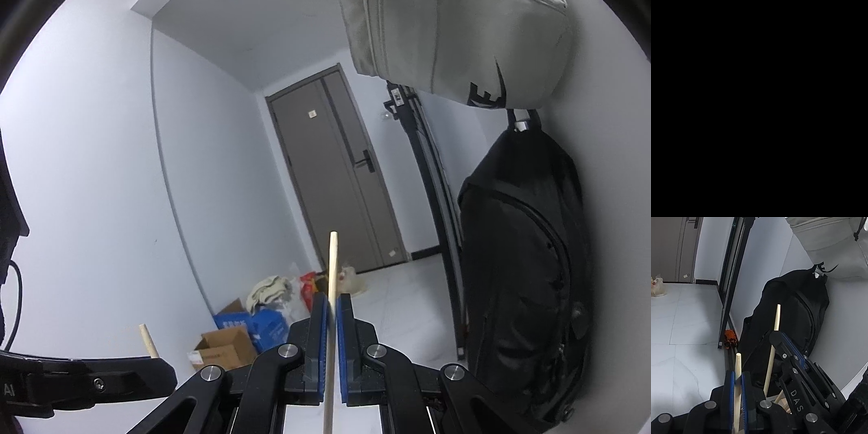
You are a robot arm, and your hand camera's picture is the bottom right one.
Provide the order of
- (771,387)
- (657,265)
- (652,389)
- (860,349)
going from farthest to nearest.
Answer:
(657,265) > (652,389) > (771,387) > (860,349)

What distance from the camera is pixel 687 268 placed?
1.940 m

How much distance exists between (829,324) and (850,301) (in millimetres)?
100

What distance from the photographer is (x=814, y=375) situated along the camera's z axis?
0.178m

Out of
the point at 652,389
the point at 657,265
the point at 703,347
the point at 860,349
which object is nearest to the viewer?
the point at 860,349

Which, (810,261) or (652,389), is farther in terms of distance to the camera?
(652,389)

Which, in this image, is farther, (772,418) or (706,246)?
(706,246)

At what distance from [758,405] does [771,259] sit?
799mm

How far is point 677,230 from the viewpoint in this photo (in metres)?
1.530

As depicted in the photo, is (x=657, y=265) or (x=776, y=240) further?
(x=657, y=265)

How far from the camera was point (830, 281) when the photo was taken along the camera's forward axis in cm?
40.5

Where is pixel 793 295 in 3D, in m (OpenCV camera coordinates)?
(0.091, -0.081, 0.383)

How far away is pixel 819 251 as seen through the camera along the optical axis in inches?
10.45

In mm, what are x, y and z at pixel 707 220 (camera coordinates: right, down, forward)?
(-656, -1521, 1615)

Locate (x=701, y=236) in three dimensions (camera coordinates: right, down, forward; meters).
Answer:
(-0.768, -1.315, 1.724)

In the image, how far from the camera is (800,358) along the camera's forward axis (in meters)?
0.170

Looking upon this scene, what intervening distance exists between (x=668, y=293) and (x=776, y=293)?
1.718 meters

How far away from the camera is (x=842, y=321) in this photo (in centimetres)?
37.2

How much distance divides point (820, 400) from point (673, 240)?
2.336m

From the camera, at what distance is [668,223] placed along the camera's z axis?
1.419m

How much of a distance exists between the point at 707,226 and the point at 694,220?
21.8 cm

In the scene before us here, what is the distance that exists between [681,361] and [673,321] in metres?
0.505

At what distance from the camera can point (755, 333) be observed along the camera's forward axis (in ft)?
1.677
